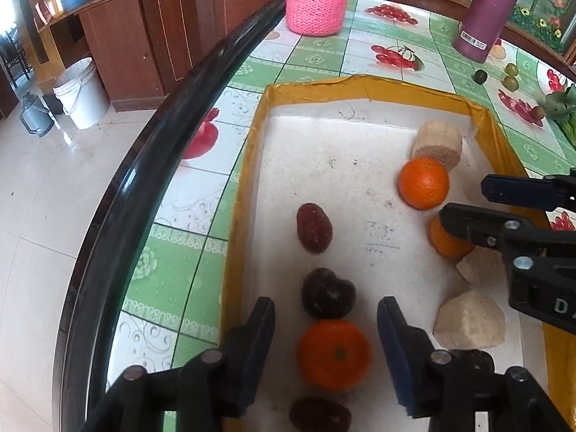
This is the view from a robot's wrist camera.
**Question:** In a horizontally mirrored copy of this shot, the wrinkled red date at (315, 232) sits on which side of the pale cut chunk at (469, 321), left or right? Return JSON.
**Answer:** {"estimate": "right"}

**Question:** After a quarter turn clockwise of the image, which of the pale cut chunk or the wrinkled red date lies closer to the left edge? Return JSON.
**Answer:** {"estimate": "the pale cut chunk"}

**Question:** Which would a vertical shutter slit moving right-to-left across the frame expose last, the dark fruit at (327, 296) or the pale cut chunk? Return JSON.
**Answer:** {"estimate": "the dark fruit"}

